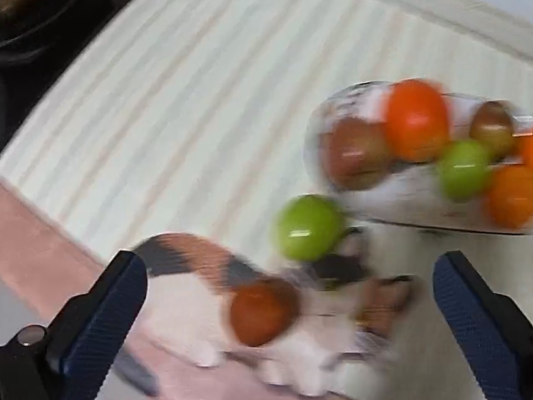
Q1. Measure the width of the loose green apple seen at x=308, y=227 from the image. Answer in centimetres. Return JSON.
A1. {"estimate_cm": 5.5}

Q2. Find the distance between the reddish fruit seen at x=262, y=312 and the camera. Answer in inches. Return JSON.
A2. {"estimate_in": 10.7}

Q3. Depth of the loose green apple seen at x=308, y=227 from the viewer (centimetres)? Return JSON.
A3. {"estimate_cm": 30.9}

